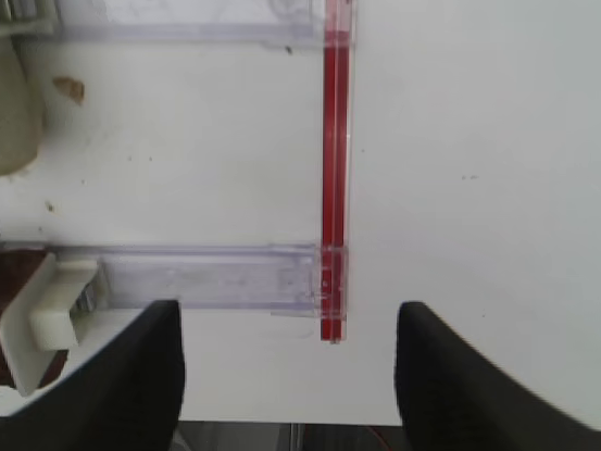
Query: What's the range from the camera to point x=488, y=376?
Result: 87 mm
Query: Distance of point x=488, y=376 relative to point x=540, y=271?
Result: 184 mm
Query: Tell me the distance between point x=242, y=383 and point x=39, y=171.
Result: 146 mm
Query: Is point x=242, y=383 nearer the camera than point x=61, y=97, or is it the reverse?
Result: point x=61, y=97
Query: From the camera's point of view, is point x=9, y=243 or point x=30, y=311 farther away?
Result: point x=9, y=243
